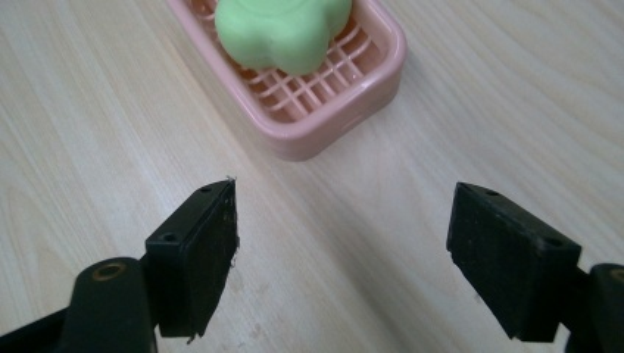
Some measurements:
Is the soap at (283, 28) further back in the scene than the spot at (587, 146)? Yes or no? no
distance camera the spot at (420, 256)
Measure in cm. 16.1
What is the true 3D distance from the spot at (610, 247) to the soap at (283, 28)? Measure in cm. 18.5
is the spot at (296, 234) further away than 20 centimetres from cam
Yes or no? no
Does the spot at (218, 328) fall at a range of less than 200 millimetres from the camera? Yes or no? yes
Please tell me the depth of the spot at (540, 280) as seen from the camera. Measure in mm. 64
